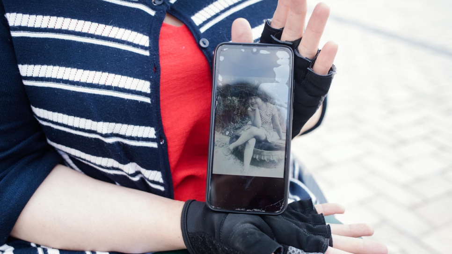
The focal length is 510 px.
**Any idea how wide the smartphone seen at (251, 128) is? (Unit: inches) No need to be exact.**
Approximately 3 in.

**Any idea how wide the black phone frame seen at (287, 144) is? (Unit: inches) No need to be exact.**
Approximately 3 in.

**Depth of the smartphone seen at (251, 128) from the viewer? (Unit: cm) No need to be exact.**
Approximately 47 cm.

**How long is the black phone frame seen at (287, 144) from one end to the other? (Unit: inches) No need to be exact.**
Approximately 6 in.

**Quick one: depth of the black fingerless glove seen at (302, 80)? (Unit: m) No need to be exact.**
Approximately 0.48 m.

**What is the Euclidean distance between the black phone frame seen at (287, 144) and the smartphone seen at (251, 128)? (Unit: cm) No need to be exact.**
Approximately 4 cm.

